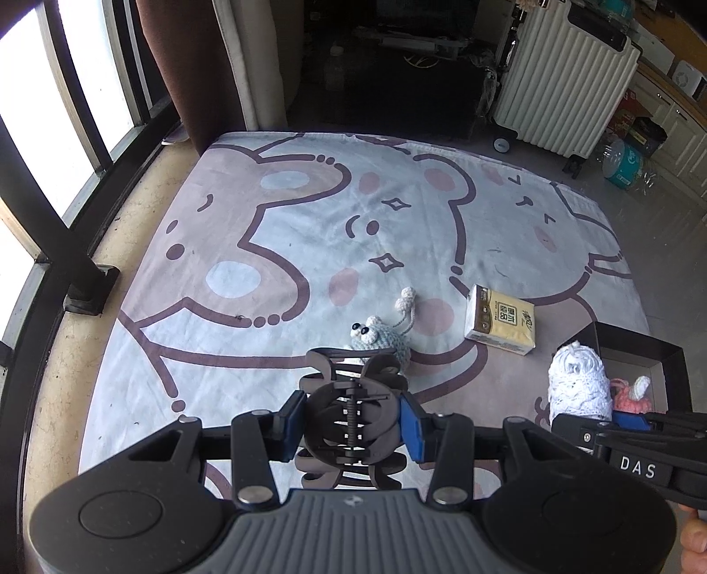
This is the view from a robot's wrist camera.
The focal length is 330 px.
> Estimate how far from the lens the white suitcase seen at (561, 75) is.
54.1 cm
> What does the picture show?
A black gripper reaches over a table with a cartoon-print cloth, where a small grey knitted toy, a yellow and white box and a black box sit.
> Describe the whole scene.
A table covered with a pale cloth printed with cartoon animals stands beside a window with dark frames. On it are a grey knitted toy with eyes, a small yellow and white box, and an open black box near a white knitted item and something pink. Black gripper parts fill the foreground, and a curtain, a white suitcase and cabinets are visible in the background.
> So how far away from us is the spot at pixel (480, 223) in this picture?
40.1 cm
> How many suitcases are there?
Just one.
